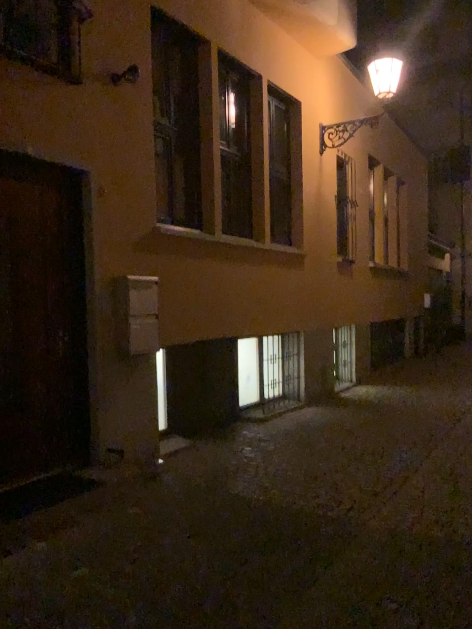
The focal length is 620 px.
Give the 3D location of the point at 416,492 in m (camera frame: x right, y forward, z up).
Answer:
(1.35, 4.63, -1.34)

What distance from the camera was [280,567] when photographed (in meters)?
3.42

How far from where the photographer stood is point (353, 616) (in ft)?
9.42

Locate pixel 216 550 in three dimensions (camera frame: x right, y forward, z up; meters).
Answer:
(-0.11, 3.61, -1.39)

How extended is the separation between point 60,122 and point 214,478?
2973 mm

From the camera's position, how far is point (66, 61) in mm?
4626

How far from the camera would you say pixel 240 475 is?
16.2ft

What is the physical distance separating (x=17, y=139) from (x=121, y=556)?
2.85 m

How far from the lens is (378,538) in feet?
12.5

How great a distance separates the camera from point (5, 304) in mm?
4331

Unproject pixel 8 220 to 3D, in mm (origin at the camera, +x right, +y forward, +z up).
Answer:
(-1610, 4338, 664)

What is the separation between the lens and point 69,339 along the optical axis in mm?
4834

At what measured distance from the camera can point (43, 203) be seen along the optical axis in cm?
460

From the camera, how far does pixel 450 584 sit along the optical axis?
10.4ft

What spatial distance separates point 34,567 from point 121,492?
1.23 metres
